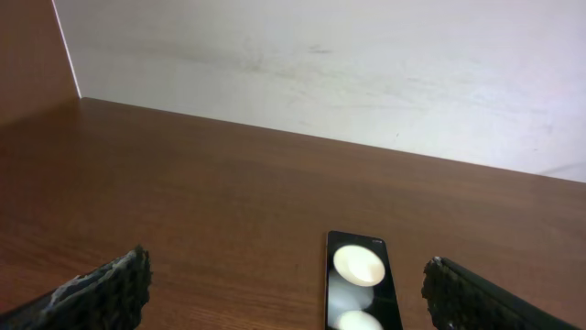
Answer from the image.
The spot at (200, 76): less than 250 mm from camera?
no
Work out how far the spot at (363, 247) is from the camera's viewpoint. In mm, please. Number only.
349
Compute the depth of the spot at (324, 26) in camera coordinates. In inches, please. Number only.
20.8
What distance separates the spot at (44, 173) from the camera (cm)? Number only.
40.4
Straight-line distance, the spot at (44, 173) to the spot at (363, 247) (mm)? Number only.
437
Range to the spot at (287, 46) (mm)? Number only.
553
